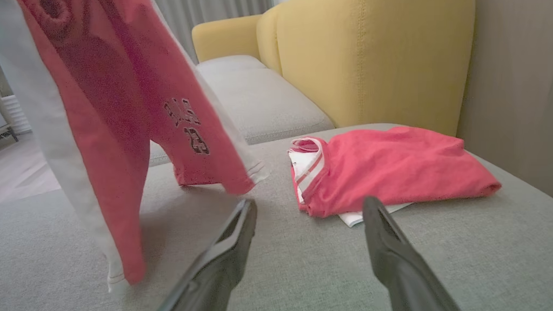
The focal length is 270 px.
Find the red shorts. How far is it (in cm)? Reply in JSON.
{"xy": [94, 77], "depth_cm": 19.4}
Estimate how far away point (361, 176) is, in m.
0.281
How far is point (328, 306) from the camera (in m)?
0.192
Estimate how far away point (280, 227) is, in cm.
25.9
